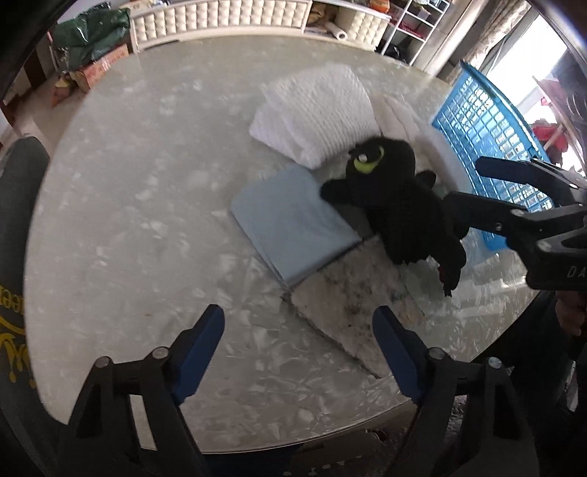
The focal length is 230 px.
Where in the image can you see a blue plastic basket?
(488, 128)

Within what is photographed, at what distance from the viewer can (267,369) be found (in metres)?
0.138

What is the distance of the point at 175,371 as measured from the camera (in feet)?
0.200

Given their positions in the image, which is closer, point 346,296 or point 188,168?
point 346,296

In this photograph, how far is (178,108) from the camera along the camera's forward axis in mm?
194

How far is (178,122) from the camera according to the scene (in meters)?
0.188

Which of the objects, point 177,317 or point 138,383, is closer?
point 138,383

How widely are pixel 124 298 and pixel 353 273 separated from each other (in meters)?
0.174

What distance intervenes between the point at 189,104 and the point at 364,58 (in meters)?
0.361

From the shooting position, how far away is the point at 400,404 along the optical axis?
0.468 feet

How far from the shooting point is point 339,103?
18.4 cm

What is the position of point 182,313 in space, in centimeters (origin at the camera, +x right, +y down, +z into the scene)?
(-8.0, 4.8, 13.9)

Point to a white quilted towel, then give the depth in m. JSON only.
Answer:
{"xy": [316, 114], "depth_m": 0.169}

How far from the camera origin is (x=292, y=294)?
14.5 cm

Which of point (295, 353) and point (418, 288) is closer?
point (295, 353)

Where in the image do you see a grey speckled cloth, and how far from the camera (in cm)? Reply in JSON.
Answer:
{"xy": [352, 305], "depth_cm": 14.8}

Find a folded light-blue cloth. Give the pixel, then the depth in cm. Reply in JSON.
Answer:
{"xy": [290, 224], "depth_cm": 17.5}

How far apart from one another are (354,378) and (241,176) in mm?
187

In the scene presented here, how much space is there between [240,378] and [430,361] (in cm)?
12.2

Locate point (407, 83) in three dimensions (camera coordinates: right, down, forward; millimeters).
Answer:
(220, -323, 322)

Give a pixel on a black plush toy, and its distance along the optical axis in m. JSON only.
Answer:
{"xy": [400, 209], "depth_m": 0.144}

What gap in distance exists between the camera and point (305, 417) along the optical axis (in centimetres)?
13.0
